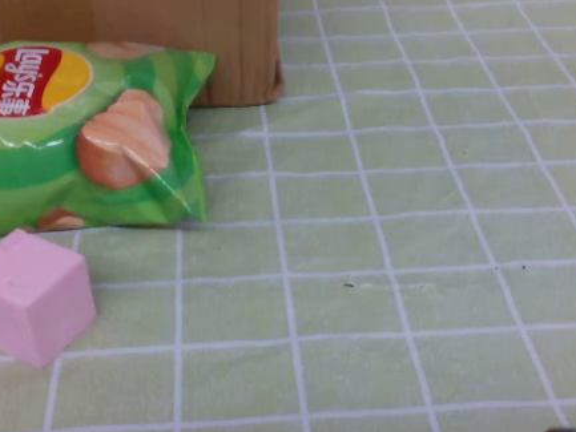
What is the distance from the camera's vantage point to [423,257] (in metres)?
0.388

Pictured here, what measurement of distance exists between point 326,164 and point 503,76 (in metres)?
0.154

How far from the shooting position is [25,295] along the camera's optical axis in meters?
0.309

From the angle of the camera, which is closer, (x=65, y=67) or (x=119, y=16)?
(x=65, y=67)

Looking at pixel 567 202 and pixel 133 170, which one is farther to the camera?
pixel 567 202

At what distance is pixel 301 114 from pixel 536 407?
231mm

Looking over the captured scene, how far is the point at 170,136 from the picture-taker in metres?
0.372

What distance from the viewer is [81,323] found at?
0.339 meters

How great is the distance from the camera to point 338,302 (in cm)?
36.2

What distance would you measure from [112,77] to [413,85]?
205mm

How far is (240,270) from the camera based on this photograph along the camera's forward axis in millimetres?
376

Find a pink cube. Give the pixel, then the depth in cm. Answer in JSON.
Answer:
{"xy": [28, 298], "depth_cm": 30.9}

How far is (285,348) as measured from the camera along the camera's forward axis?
1.112ft

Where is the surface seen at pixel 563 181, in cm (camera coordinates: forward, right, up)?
(44.0, 14.7, 1.8)

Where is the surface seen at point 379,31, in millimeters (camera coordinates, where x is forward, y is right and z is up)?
(570, 63, 127)

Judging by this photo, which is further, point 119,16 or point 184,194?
point 119,16

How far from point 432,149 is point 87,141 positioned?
20.0 centimetres

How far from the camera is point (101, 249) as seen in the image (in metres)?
0.384
